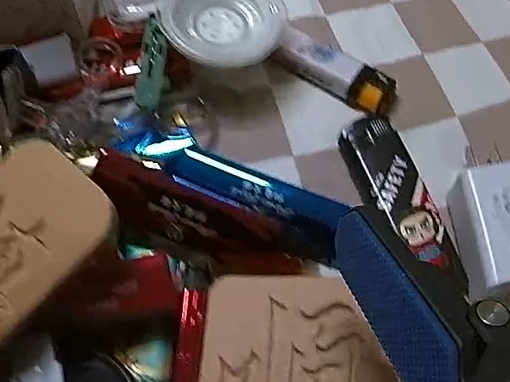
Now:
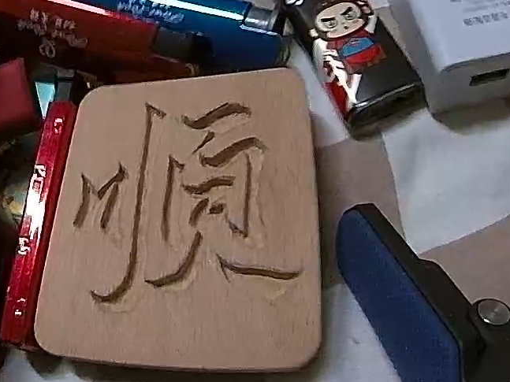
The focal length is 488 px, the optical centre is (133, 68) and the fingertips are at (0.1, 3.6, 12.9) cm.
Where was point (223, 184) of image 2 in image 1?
[332, 367]
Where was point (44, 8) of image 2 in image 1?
[175, 195]
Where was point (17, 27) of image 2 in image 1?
[147, 208]
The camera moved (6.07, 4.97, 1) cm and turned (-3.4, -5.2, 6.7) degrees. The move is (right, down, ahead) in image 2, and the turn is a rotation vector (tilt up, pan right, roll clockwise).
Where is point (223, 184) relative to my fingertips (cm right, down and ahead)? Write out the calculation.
In image 1: (332, 367)
Lens distortion: too large to triangulate
Depth by eye ≈ 10.8 cm
Right of the camera = (x - centre x) · depth / focal length = (223 - 133) · 10.8 / 488 = 2.0 cm
Down from the camera = (y - centre y) · depth / focal length = (184 - 68) · 10.8 / 488 = 2.6 cm
From the fingertips = (right, down, depth) - fingertips = (2.0, 2.6, 10.8) - (0.1, 3.6, 12.9) = (1.9, -1.0, -2.1) cm
Between the fingers? maybe
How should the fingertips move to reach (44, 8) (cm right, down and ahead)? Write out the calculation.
In image 1: (175, 195)
Lens distortion: small
With the camera's turn undone = (175, 195) rotated by (3.4, 5.2, -6.7) degrees = (232, 158)
Parallax in x = 232 - 44 = 188 px
Pixels from centre = 232 - 133 = 99 px
Depth = (focal length · move right - pixels from centre · move ahead) / parallax = (488 · 6.07 - 99 · 1) / 188 = (2962.16 - 99) / 188 = 2863.16 / 188 = 15.2 cm
Right of the camera = (x - centre x) · depth / focal length = (44 - 133) · 15.2 / 488 = -2.8 cm
Down from the camera = (y - centre y) · depth / focal length = (8 - 68) · 15.2 / 488 = -1.9 cm
From the fingertips = (right, down, depth) - fingertips = (-2.8, -1.9, 15.2) - (0.1, 3.6, 12.9) = (-2.9, -5.5, 2.3) cm
Between the fingers? no
